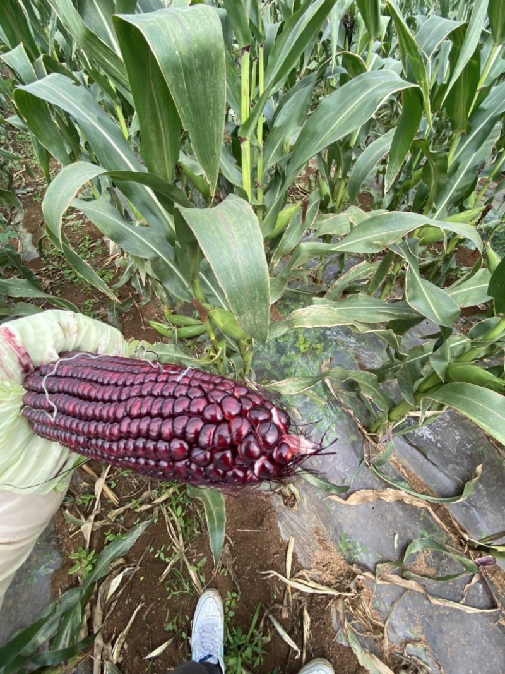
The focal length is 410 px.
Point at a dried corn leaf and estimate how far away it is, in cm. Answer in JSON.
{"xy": [421, 590], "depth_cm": 78.0}
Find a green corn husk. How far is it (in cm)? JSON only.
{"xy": [178, 331], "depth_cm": 90.7}
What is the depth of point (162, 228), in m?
0.656
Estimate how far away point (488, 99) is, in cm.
83.4
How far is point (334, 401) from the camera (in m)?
0.951
